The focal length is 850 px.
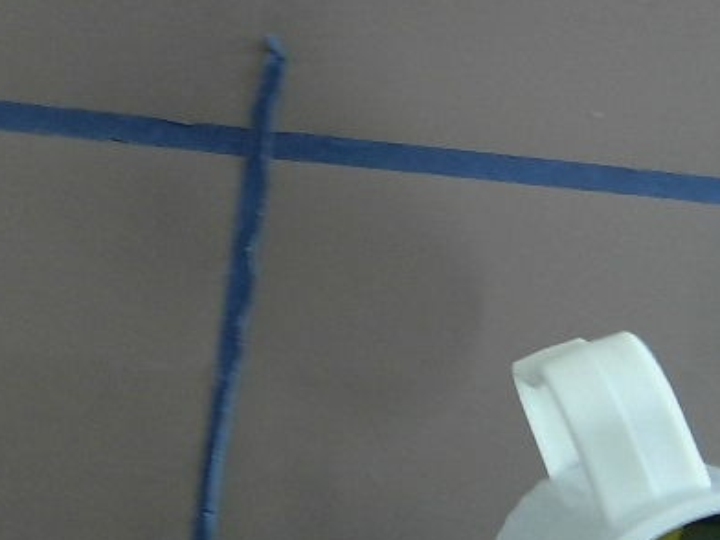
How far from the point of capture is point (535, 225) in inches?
11.58

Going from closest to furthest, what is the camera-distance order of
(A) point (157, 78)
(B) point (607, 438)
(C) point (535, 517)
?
(B) point (607, 438)
(C) point (535, 517)
(A) point (157, 78)

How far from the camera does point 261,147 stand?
289 millimetres

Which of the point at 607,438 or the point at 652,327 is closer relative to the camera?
the point at 607,438

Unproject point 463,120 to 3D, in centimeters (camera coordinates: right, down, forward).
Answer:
(3.6, -5.2, 29.0)

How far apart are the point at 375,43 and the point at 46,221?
0.12 meters

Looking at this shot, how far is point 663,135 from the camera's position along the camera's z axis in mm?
293

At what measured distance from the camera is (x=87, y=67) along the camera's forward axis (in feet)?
0.94

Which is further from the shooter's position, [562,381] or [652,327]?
[652,327]

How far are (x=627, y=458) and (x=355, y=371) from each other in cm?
14.1

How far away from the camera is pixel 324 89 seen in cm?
28.8

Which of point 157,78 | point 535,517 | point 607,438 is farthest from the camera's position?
point 157,78

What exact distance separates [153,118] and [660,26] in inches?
6.97

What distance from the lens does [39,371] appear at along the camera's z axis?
0.29 metres

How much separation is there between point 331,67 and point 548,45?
75mm

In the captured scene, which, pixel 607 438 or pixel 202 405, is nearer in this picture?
pixel 607 438

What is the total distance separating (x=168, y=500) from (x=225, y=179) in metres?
0.11

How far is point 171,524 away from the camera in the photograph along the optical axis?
297 mm

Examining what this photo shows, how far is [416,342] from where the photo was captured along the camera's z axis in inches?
11.64

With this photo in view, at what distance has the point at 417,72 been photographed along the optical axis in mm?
289

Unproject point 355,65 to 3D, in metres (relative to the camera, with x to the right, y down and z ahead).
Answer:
(-0.002, -0.069, 0.288)

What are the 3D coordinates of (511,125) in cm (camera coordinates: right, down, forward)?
(5.2, -5.0, 29.1)

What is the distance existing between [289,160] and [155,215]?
0.155 feet
